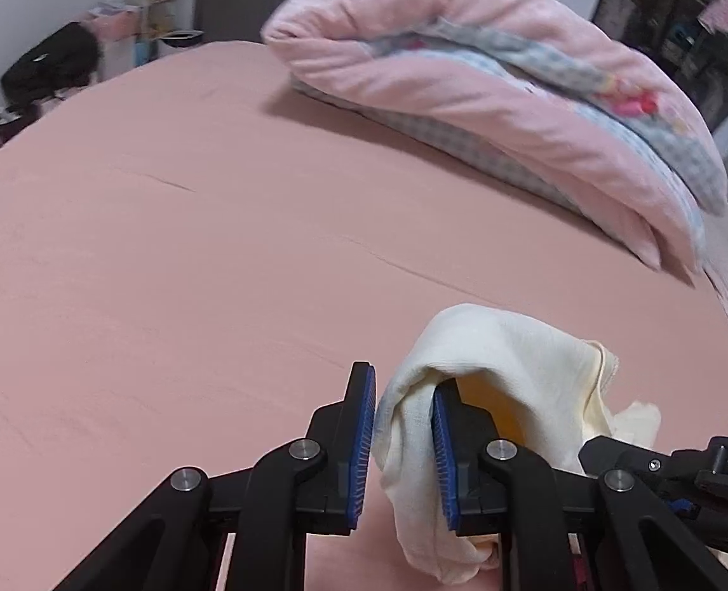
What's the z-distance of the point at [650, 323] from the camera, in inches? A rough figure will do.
approximately 18 inches
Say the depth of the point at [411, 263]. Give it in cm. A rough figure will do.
approximately 45 centimeters
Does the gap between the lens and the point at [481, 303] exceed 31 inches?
no
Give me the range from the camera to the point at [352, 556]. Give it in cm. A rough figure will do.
approximately 23 centimeters
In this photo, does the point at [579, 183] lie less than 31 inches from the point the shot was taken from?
yes
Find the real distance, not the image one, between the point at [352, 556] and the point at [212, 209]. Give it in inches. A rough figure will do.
approximately 16 inches
